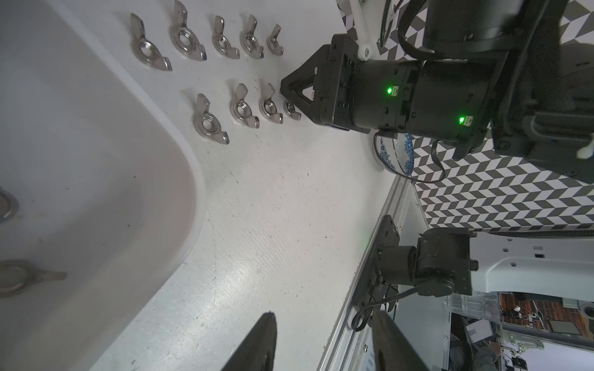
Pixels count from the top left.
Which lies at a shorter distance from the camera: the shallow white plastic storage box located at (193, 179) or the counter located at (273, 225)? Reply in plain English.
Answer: Weighing the shallow white plastic storage box located at (193, 179) against the counter located at (273, 225) for camera distance, the nearer is the shallow white plastic storage box.
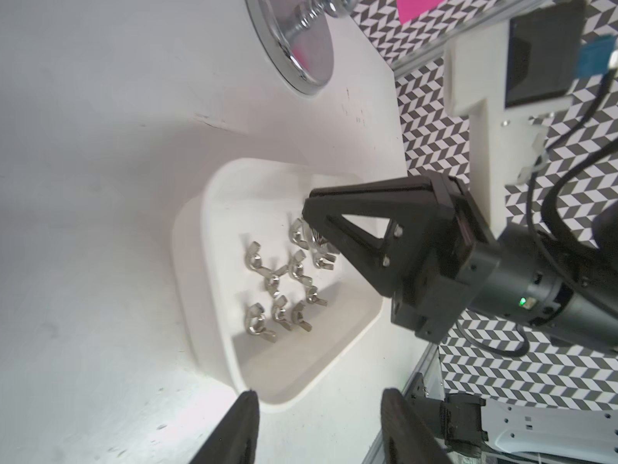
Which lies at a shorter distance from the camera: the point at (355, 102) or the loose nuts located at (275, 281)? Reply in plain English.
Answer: Weighing the point at (355, 102) against the loose nuts located at (275, 281) for camera distance, the nearer is the loose nuts located at (275, 281).
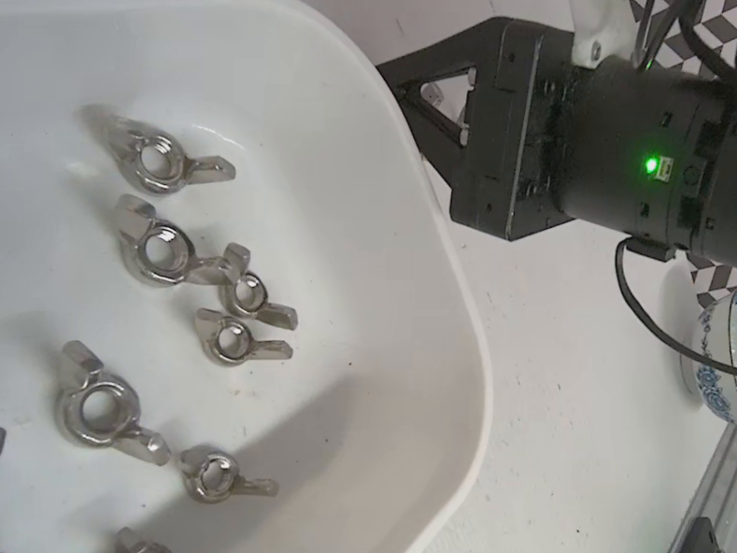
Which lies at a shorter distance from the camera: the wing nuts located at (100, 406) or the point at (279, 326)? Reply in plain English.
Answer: Weighing the wing nuts located at (100, 406) against the point at (279, 326) for camera distance, the nearer is the wing nuts located at (100, 406).
